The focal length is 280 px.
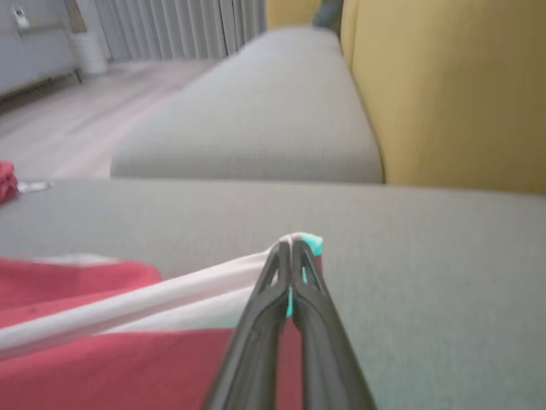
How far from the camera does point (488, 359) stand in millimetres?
164

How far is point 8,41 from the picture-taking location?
2.099 meters

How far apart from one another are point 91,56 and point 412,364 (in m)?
3.739

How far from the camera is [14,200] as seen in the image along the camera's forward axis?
0.374m

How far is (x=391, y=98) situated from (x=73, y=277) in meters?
0.578

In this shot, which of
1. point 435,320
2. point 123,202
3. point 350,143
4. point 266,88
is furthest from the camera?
point 266,88

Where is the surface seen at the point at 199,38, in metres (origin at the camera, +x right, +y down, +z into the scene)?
(-0.858, -1.943, 3.457)

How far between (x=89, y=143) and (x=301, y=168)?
4.875ft

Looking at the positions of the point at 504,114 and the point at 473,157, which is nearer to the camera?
the point at 504,114

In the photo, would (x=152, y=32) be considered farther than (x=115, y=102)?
Yes

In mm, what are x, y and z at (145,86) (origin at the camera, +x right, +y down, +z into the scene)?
(-1079, -1000, 2508)

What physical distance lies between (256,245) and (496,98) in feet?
1.229

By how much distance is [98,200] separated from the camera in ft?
1.172

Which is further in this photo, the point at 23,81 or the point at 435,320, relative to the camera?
the point at 23,81

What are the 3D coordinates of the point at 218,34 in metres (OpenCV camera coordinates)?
(-0.625, -1.968, 3.415)

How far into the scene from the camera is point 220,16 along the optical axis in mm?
3312

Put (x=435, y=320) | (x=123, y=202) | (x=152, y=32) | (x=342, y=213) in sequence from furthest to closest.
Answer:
(x=152, y=32) > (x=123, y=202) > (x=342, y=213) > (x=435, y=320)

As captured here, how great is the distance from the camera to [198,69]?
9.985 feet

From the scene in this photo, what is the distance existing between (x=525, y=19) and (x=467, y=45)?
0.063m

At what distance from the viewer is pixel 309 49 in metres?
1.357

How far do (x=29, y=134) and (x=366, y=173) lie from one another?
2.091m

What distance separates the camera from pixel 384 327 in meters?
0.186

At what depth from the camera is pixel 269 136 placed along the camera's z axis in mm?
560
